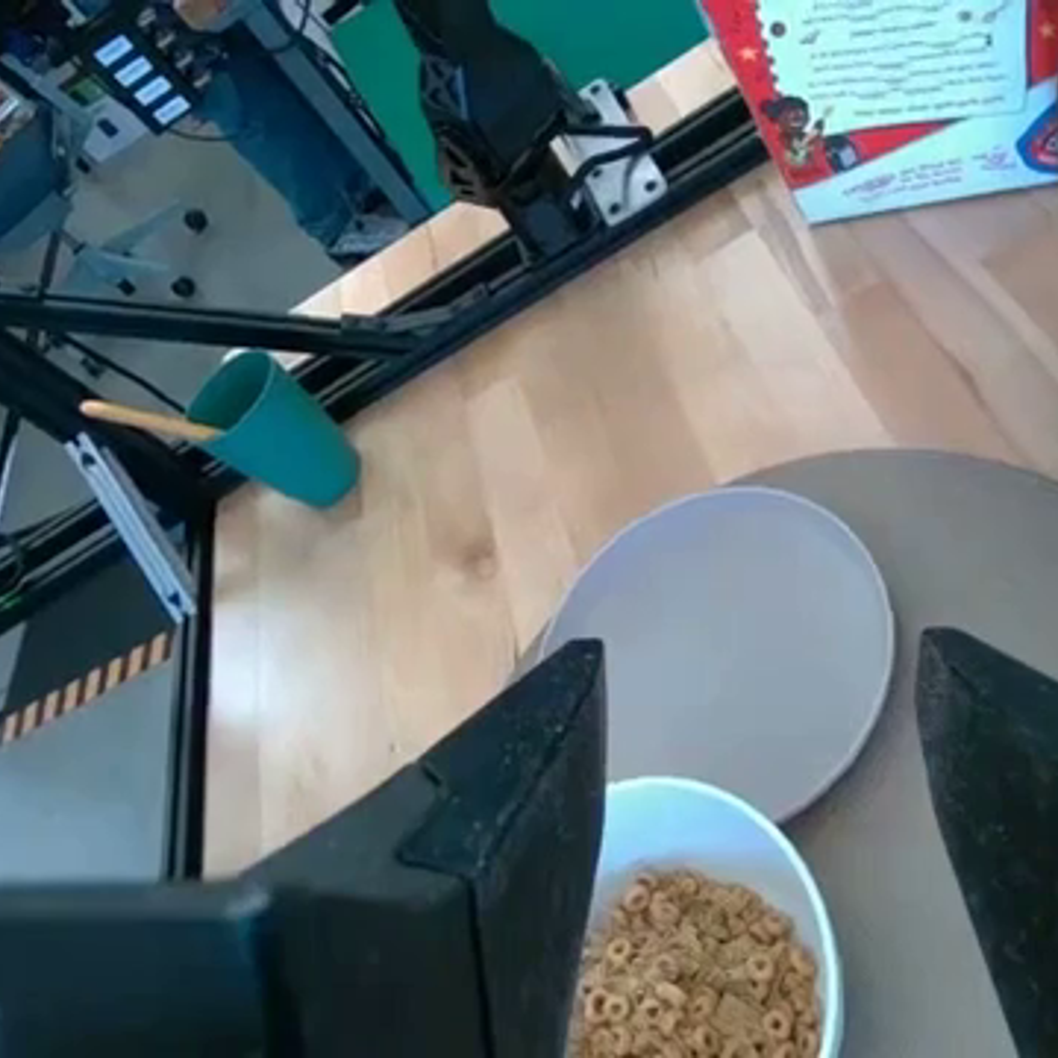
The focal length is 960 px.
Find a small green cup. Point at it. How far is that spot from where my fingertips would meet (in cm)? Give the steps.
Where the fingertips would meet: at (753, 688), depth ≈ 10.9 cm
Small green cup: at (280, 442), depth ≈ 62.9 cm
Ahead = object depth - fingertip depth = 62.9 - 10.9 = 52.0 cm
Right of the fingertips ≈ -26.2 cm
Down from the fingertips ≈ -7.4 cm
Distance = sqrt(ahead^2 + right^2 + down^2) = sqrt(52.0^2 + (-26.2)^2 + (-7.4)^2) = 58.7 cm
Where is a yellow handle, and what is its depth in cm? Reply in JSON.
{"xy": [174, 427], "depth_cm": 59.1}
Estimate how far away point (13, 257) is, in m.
2.77
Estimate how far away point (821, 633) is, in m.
0.45
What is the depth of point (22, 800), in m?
0.67
